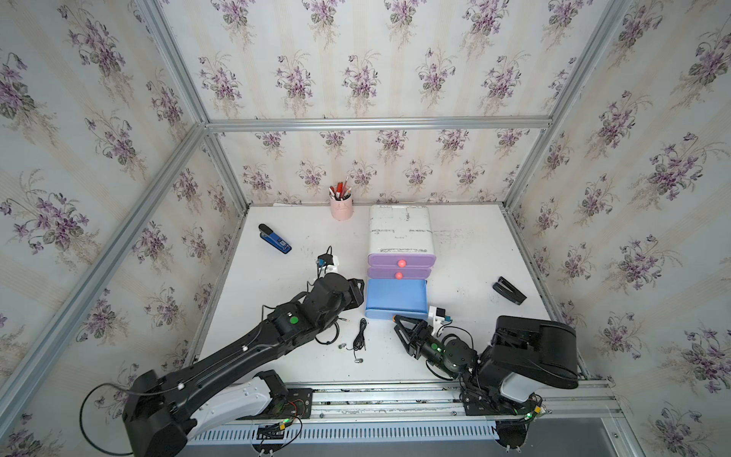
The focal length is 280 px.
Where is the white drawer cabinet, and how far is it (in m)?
(393, 228), 0.850 m
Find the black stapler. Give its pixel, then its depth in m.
(503, 286), 0.953 m
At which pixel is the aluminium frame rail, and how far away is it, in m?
(339, 124), 0.969 m
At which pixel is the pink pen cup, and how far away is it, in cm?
(342, 210), 113.6 cm
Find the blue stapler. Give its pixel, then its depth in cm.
(267, 234), 107.2 cm
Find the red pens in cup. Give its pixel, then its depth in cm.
(339, 193), 113.6 cm
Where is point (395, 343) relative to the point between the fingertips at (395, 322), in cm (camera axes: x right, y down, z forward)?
0.4, 8.2, 5.6
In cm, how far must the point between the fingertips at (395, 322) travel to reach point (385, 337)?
10.4
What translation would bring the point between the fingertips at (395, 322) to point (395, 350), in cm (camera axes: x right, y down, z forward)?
0.2, 10.1, 4.5
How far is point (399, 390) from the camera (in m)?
0.78
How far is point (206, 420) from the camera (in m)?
0.49
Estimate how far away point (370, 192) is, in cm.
123.3
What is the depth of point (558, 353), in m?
0.46
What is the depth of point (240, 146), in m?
1.05
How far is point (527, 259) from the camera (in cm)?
108.7
